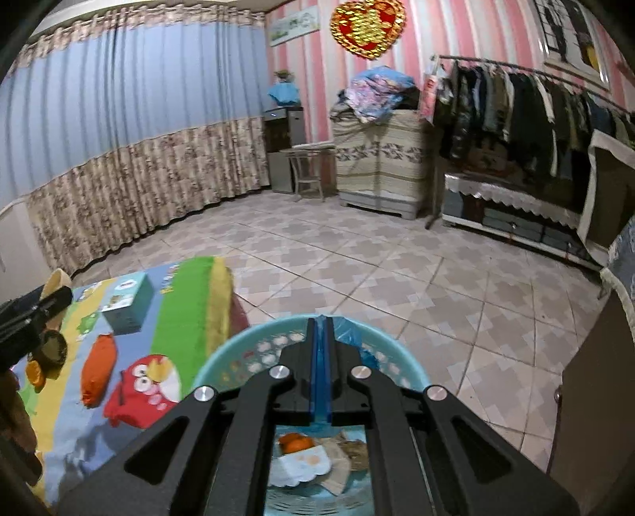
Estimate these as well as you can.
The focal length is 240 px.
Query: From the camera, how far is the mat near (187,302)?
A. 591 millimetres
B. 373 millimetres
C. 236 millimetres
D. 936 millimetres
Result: B
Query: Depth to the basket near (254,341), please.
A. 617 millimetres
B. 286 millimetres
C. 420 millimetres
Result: B
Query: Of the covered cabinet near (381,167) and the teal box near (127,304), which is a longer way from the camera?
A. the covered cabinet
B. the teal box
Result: A
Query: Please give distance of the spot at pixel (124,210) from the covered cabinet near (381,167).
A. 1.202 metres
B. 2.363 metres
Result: B
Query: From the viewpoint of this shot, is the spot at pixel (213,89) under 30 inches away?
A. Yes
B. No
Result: B
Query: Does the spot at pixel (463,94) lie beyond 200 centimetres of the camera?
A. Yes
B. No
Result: B
